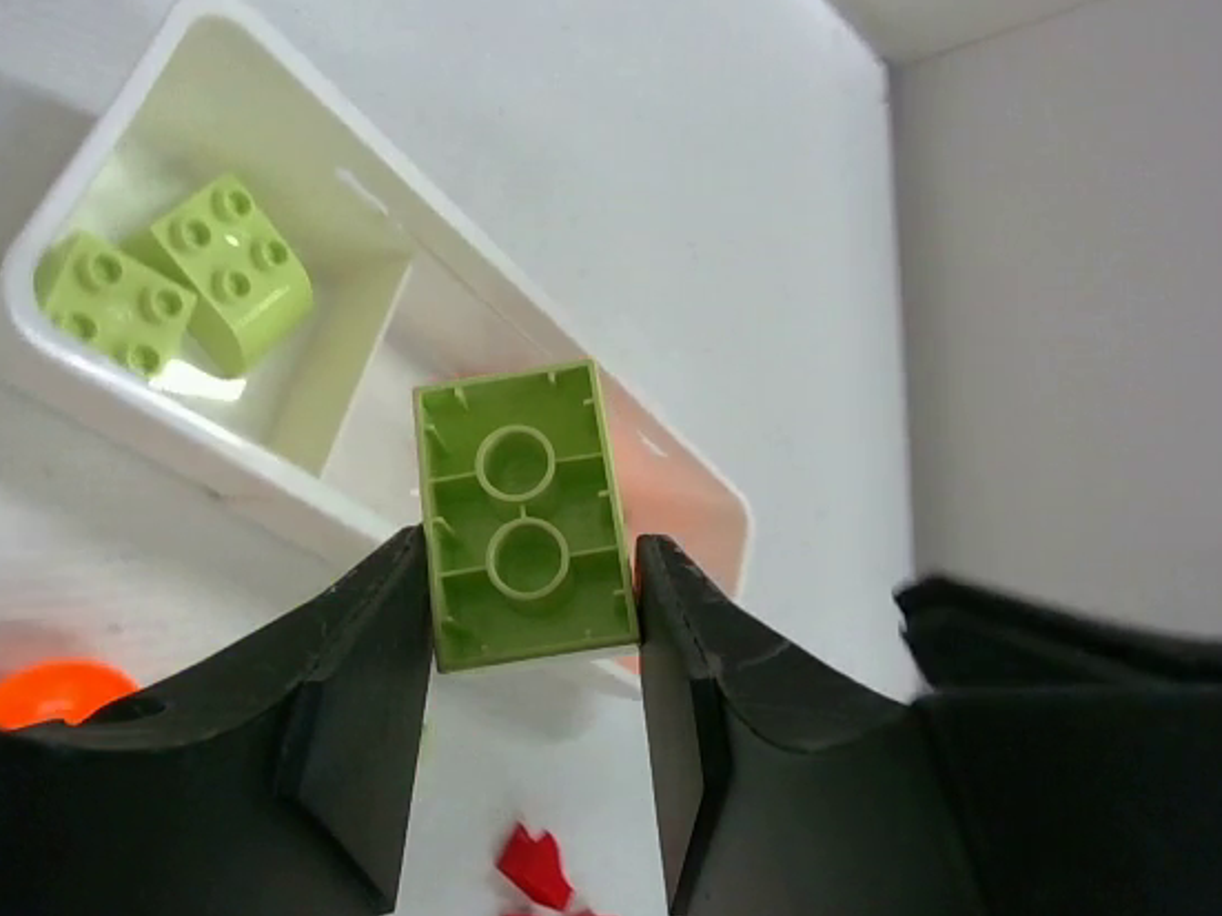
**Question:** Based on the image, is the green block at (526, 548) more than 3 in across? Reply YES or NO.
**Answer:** NO

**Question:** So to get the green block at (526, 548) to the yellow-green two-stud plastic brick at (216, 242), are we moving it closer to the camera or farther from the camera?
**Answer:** Farther

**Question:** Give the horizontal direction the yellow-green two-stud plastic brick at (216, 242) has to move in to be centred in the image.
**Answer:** Right

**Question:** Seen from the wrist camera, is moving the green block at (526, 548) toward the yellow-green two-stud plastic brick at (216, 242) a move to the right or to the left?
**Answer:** Left

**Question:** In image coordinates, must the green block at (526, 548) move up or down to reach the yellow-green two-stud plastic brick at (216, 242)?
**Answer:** Up

